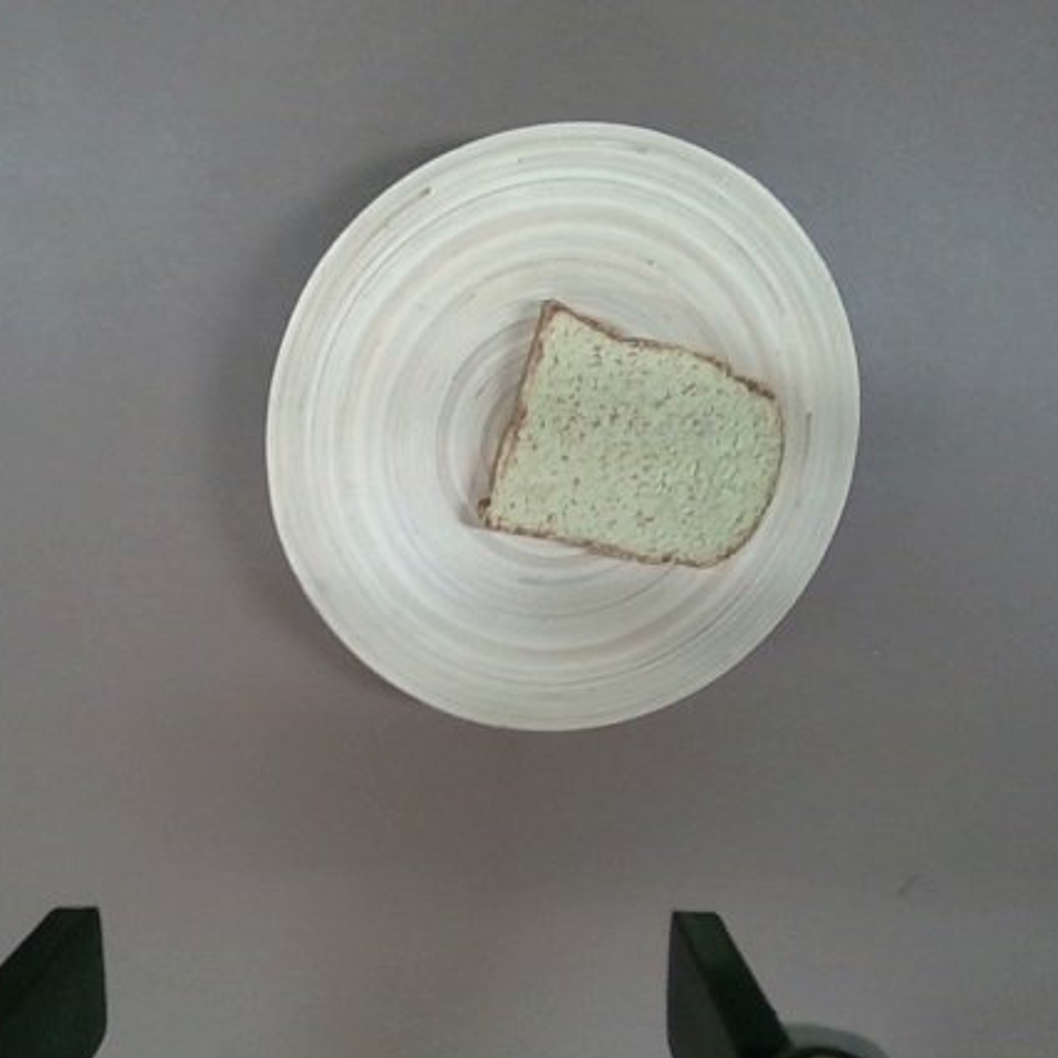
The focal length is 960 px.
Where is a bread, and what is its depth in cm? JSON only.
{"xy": [640, 452], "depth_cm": 49.0}
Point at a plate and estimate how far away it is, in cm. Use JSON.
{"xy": [618, 221], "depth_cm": 46.0}
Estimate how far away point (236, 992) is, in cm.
59.4
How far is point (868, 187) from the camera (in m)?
0.498
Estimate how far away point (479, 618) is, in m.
0.520
